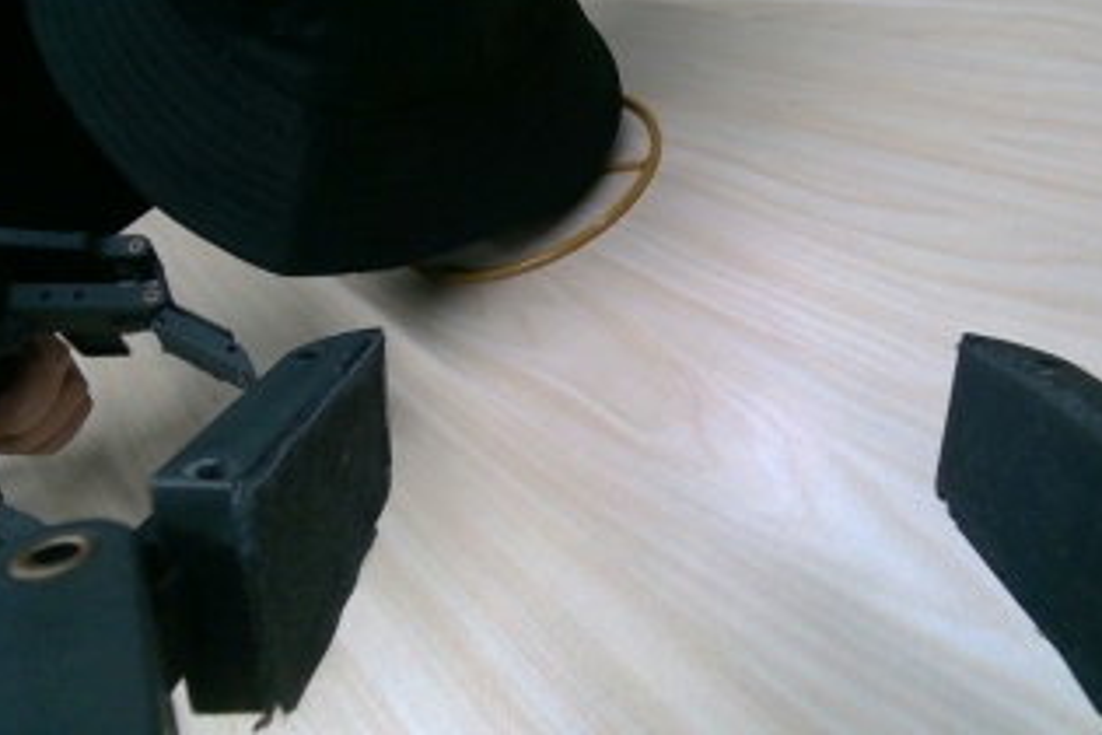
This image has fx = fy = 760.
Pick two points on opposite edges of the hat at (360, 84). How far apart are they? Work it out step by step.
Actual size ≈ 24.8 cm
Opposite edges: (61, 84), (617, 84)
Apparent size = 617 − 61 = 556 px
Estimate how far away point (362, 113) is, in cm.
29.1
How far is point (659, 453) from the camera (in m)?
0.28
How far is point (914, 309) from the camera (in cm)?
27.8
